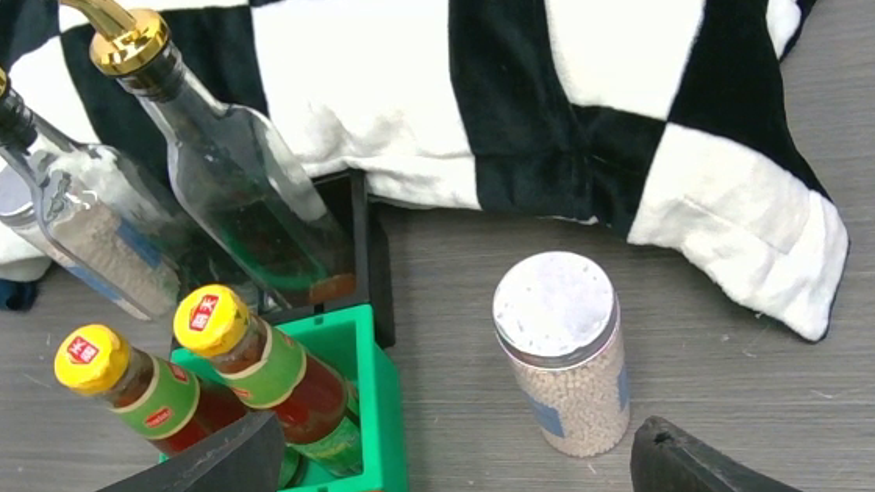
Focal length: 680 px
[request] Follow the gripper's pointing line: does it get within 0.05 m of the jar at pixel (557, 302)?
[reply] no
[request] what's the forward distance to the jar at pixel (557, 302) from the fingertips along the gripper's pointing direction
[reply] 0.133 m forward.
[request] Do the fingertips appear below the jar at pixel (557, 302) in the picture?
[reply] Yes.
